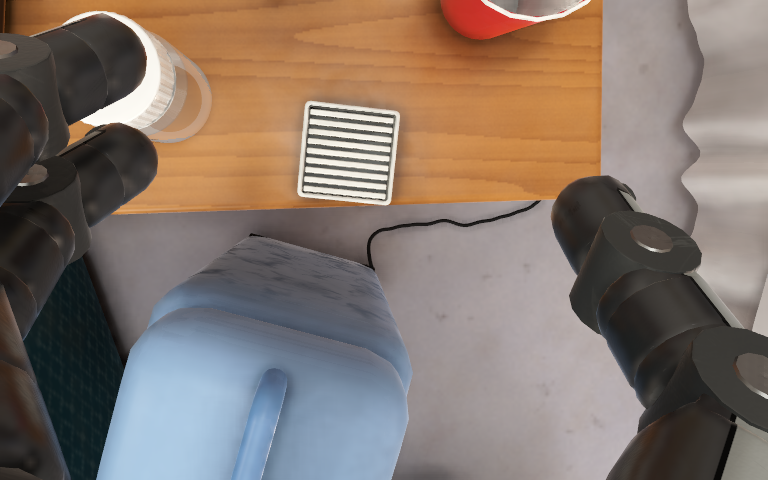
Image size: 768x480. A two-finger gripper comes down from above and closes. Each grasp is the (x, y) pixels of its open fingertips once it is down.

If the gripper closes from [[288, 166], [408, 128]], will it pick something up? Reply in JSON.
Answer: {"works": true}

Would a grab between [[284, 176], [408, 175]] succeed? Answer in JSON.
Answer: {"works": true}

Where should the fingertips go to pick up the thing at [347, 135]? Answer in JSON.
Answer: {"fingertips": [[286, 147], [409, 160]]}

